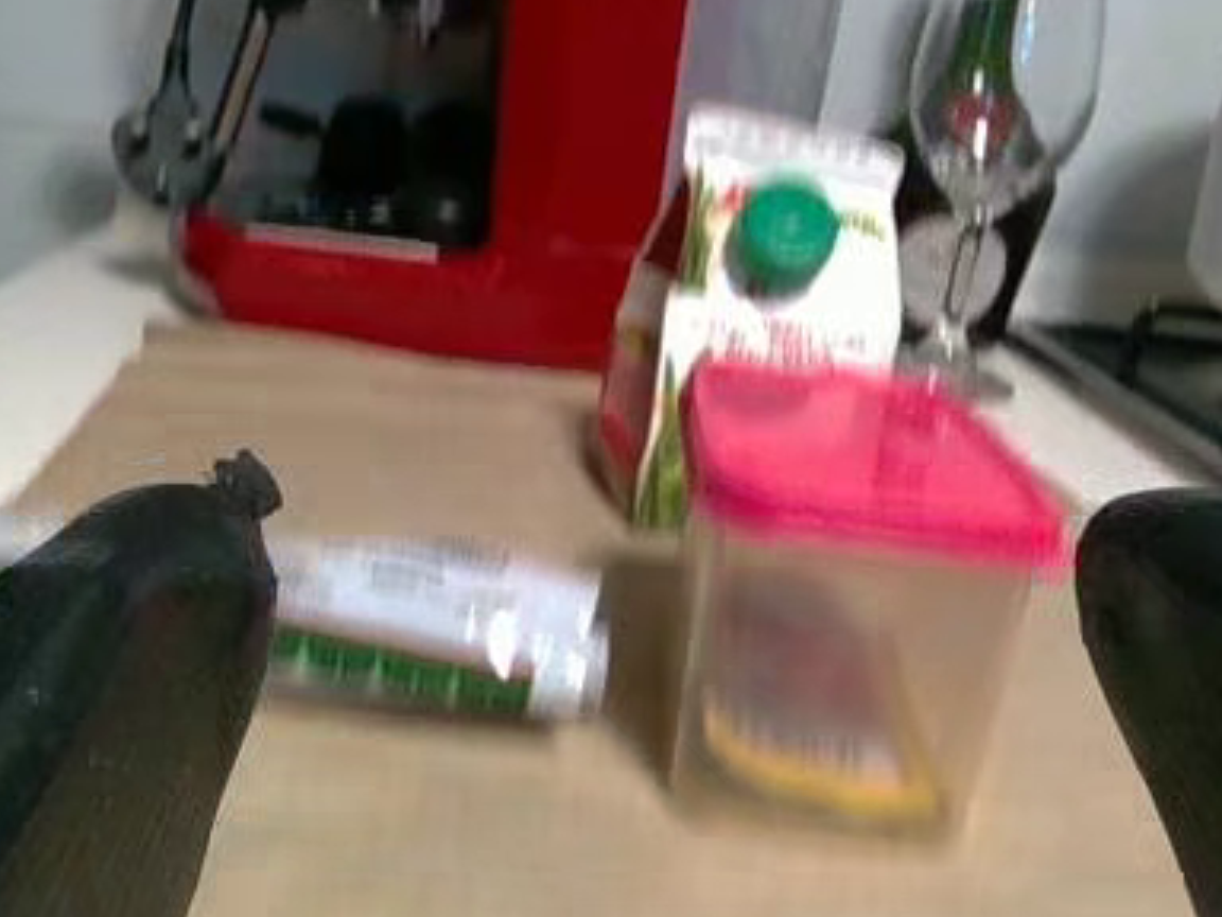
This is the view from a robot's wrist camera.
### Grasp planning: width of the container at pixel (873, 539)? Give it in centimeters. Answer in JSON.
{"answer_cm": 5.1}

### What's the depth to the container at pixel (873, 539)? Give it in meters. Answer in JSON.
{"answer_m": 0.194}

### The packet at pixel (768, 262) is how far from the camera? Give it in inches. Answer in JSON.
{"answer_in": 12.8}

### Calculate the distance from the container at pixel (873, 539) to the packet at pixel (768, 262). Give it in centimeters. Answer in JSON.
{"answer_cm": 14.4}

